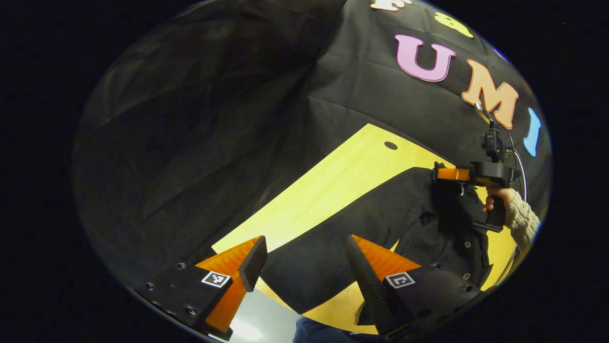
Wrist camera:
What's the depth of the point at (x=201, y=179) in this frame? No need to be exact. The camera is 19in from the point at (x=201, y=179).
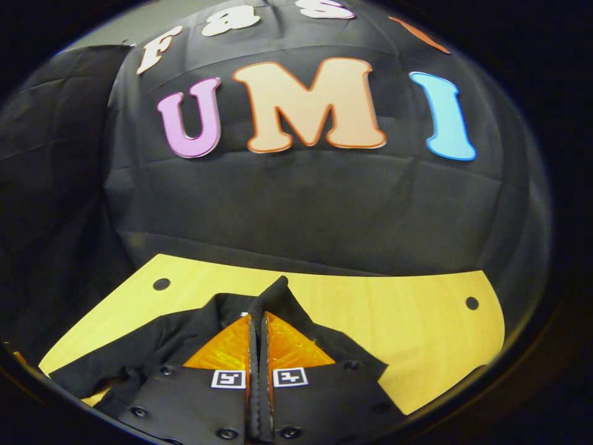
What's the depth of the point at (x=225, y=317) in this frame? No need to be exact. The camera is 13in from the point at (x=225, y=317).
